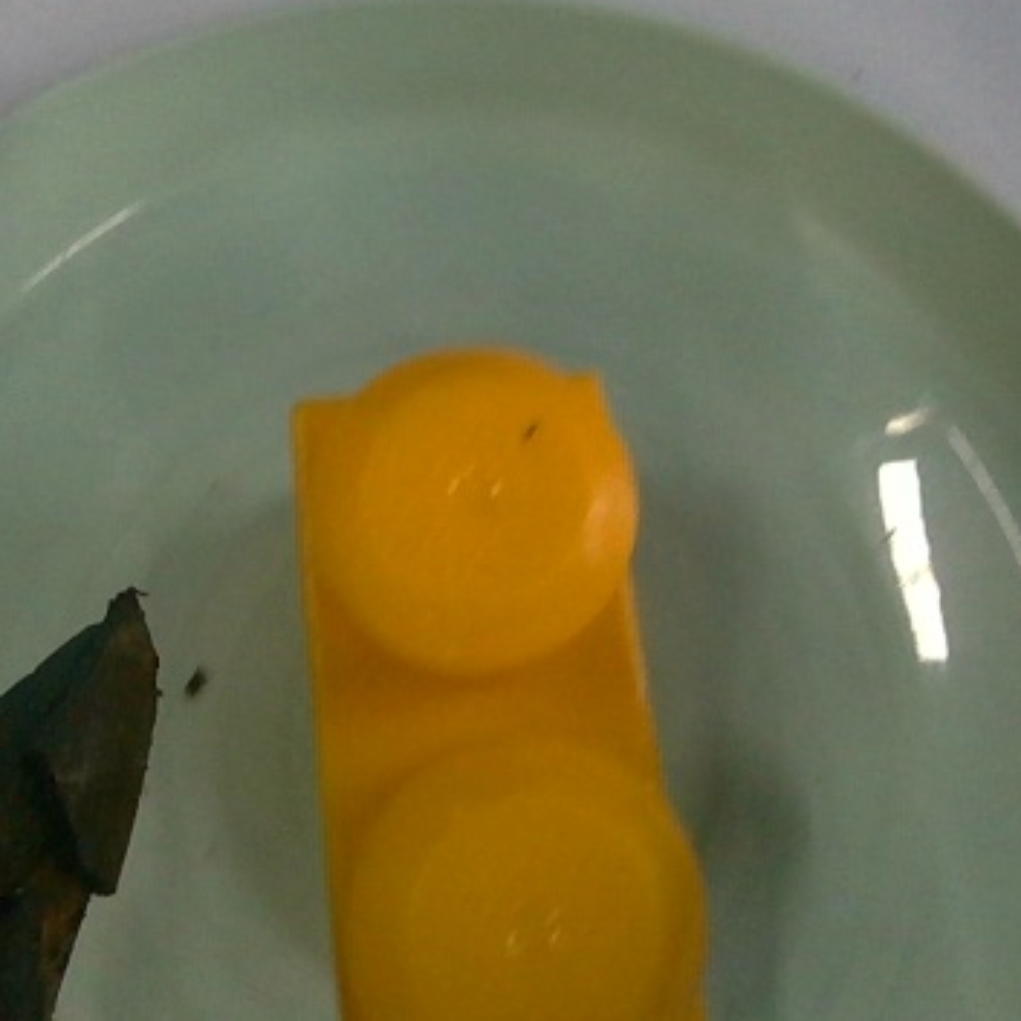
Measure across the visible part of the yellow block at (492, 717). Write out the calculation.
Physical size ≈ 2.7 cm
Edges: (315, 734), (649, 702)
Size in the image = √((649 - 315)² + (734 - 702)²) = 336 px
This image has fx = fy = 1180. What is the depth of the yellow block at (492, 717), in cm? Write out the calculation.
Depth = focal length · physical size / size in the image = 1180 · 2.7 / 336 = 9.5 cm
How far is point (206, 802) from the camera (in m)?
0.13
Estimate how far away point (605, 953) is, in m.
0.08
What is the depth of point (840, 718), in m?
0.14
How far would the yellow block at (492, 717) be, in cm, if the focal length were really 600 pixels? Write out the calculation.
Depth = focal length · physical size / size in the image = 600 · 2.7 / 336 = 4.8 cm
